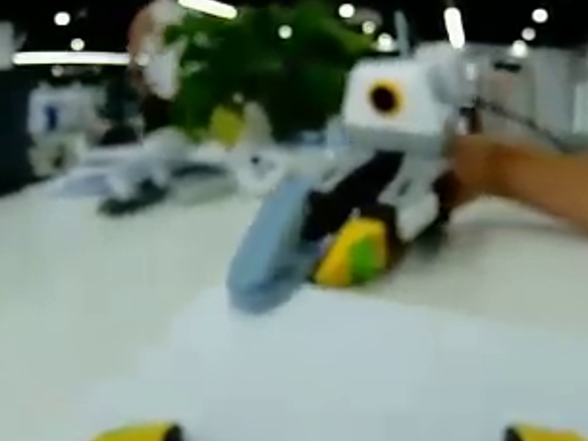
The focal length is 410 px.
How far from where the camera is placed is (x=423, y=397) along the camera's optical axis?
136 millimetres

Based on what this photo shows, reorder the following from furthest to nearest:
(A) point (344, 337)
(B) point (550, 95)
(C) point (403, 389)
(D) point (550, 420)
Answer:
(B) point (550, 95), (A) point (344, 337), (C) point (403, 389), (D) point (550, 420)

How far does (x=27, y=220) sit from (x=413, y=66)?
464mm

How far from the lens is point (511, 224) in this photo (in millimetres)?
348

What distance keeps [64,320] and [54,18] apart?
6.143 meters

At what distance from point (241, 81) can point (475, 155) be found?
1.051 feet

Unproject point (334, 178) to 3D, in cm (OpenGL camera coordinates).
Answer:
(2.8, 3.0, -28.7)

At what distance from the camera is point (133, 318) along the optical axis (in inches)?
8.06

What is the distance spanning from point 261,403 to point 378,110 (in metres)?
0.214

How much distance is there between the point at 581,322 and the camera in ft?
0.559

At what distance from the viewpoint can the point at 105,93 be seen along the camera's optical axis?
5260mm

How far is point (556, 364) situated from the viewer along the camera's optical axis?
0.141 meters

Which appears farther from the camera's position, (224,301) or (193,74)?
(193,74)

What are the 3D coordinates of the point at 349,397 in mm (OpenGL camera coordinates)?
(19, -65, -140)

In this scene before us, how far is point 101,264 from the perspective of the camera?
11.30 inches

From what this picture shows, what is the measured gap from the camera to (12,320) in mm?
199

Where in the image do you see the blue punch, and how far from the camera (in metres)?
(267, 245), 0.192 metres

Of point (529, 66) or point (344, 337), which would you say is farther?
point (529, 66)
